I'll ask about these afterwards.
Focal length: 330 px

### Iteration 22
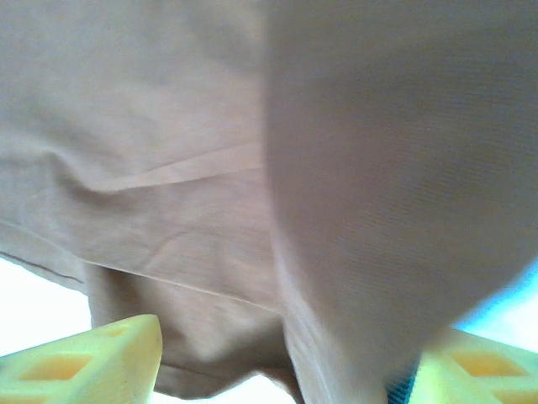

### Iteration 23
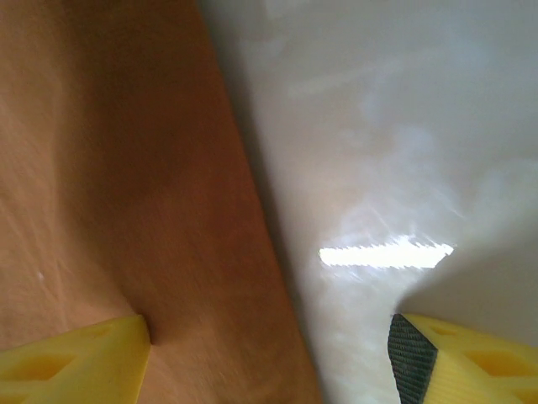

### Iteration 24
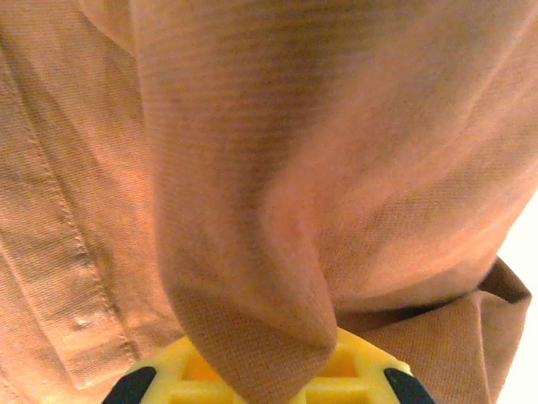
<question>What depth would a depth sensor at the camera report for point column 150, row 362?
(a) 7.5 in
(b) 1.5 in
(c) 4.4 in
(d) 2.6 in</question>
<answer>d</answer>
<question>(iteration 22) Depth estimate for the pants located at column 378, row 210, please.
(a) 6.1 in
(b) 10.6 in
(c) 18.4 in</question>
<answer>a</answer>
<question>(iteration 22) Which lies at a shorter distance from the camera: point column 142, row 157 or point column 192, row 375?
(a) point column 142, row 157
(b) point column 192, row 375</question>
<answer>a</answer>
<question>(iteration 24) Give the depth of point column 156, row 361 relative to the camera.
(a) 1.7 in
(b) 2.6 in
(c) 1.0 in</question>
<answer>b</answer>
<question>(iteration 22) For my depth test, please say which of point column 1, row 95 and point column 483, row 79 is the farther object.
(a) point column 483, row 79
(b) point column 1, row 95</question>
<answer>b</answer>
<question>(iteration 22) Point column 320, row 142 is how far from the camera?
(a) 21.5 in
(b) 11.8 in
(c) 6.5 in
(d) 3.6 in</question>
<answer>c</answer>
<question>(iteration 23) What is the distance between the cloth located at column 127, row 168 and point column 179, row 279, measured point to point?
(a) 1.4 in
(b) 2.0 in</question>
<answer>a</answer>
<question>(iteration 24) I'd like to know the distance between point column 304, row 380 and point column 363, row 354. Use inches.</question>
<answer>0.7 in</answer>
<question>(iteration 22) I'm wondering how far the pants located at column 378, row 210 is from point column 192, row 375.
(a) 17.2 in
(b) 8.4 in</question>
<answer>b</answer>
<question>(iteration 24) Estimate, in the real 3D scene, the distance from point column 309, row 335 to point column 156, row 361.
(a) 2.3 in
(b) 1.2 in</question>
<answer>b</answer>
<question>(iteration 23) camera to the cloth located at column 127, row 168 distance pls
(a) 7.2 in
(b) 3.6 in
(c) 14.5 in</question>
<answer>b</answer>
